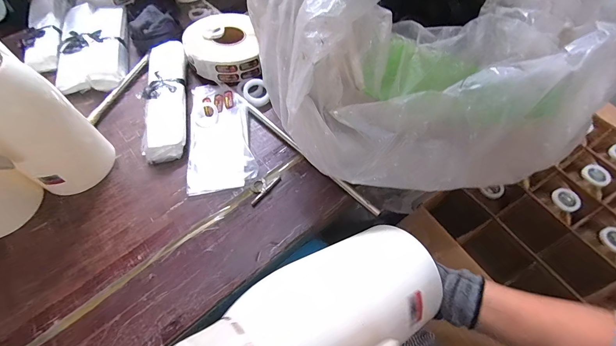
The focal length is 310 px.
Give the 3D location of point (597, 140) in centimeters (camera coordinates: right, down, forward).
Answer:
(84.5, -9.5, 90.4)

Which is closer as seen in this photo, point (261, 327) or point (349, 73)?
point (261, 327)

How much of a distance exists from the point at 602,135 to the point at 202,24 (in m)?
1.141

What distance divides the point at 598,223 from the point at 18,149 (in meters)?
1.144

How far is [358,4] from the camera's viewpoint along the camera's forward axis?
38.9 centimetres

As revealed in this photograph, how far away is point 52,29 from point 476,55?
3.191ft

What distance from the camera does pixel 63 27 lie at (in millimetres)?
797

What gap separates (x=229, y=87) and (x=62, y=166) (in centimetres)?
34.1

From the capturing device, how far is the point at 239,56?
2.196ft

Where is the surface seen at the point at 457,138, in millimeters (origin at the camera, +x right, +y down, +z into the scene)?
(189, -44, 391)

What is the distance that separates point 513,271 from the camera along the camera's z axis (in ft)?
2.227

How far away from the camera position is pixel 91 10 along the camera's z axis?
0.820m

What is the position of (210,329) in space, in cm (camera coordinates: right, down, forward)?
(-8.5, 13.7, 27.0)

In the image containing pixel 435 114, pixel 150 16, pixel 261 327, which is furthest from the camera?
pixel 150 16

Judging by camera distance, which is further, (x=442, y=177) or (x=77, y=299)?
(x=77, y=299)

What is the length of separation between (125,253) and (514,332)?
1.809 feet

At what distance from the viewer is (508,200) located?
74.7 cm

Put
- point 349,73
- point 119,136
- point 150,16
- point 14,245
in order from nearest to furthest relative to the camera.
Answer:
1. point 349,73
2. point 14,245
3. point 119,136
4. point 150,16

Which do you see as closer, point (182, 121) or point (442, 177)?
point (442, 177)

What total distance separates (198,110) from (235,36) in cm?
20.3

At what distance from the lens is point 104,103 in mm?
663

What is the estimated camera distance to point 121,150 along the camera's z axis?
2.029 ft

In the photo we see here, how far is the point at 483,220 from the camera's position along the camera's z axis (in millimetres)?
723
